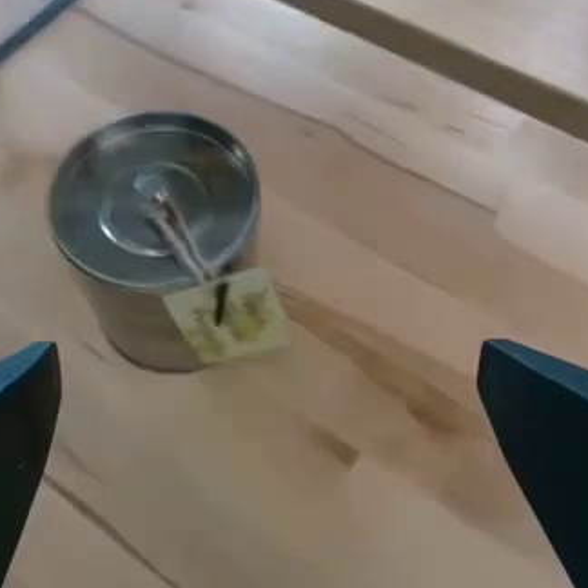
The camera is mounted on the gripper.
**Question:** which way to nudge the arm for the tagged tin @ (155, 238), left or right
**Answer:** Left.

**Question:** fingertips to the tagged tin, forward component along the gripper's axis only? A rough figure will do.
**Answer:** 98 mm.

